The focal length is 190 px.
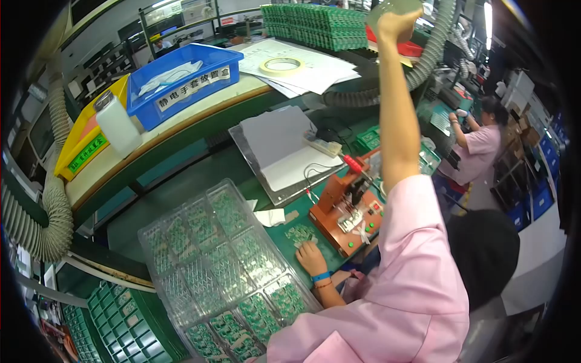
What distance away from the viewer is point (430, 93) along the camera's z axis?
4.047 ft

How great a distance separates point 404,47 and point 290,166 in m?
0.839

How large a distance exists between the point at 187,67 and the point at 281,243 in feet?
2.143

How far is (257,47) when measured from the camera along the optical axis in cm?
44.8

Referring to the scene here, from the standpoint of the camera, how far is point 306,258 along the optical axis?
0.540m

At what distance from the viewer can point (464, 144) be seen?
87.1 cm

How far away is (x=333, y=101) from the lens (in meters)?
0.832

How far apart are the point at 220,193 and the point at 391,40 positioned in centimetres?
63.4

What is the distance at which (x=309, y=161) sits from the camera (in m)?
0.798

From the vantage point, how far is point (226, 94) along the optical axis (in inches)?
12.59

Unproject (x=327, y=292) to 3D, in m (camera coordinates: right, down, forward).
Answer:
(0.125, 0.317, 0.498)

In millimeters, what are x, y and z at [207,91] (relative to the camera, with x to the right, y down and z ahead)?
(-155, -189, 308)

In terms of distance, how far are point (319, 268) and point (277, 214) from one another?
258 millimetres

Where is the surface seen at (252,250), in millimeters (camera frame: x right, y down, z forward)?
(-101, 185, 522)

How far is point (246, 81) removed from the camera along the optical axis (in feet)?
1.128

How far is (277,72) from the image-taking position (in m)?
0.353

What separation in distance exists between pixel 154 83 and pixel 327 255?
813 mm
